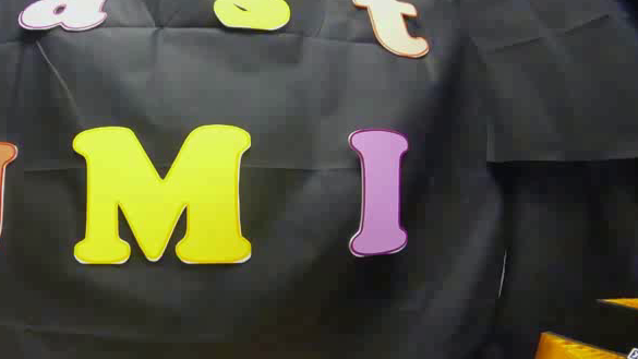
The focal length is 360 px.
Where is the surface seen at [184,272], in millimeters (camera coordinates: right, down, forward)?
(-234, 187, 563)

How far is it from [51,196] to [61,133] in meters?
0.14

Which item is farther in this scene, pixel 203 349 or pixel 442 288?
pixel 442 288

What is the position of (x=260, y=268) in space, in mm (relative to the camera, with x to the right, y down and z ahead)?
(-105, 186, 617)

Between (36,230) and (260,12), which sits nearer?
(36,230)

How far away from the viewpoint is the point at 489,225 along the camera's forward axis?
799mm

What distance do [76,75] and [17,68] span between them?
15.5 centimetres

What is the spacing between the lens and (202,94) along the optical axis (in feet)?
2.08

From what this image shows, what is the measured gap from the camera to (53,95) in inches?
20.75

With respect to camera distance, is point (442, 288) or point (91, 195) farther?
point (442, 288)

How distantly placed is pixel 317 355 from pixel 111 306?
436mm

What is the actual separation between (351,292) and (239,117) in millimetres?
454

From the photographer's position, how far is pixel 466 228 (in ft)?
2.61

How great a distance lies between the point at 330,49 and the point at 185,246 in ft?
1.93

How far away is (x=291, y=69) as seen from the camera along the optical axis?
72.4cm

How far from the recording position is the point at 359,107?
76.4 centimetres

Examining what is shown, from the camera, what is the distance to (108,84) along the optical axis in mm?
570

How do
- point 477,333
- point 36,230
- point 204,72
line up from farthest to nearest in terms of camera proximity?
point 477,333, point 204,72, point 36,230

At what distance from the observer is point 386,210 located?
28.88 inches

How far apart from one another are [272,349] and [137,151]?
508 mm

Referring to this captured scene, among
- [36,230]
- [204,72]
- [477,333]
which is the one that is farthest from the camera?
[477,333]

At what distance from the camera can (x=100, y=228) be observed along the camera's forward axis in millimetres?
516

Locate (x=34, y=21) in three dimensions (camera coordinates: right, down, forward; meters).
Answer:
(-0.581, -0.464, 0.530)
